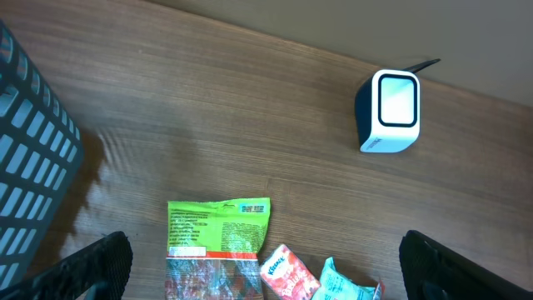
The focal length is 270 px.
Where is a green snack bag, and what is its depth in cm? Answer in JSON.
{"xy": [217, 229], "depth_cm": 36.4}
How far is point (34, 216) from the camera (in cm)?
30.4
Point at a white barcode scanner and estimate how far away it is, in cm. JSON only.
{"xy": [387, 98], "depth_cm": 43.0}
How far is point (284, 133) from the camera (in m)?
0.46
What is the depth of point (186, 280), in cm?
34.1
